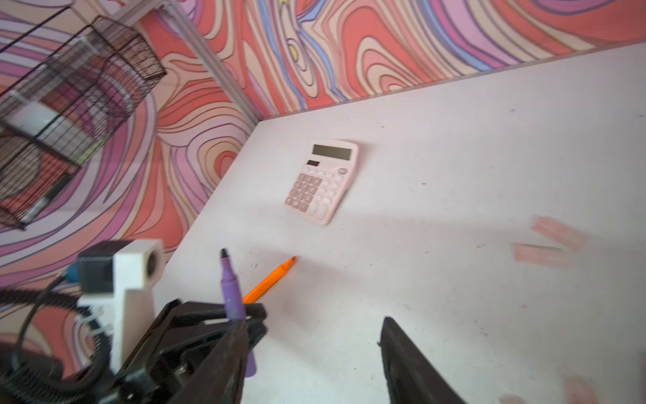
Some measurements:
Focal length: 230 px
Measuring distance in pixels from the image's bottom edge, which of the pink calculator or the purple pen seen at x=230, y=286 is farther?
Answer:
the pink calculator
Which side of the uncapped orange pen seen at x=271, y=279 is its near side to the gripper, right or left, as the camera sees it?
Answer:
right
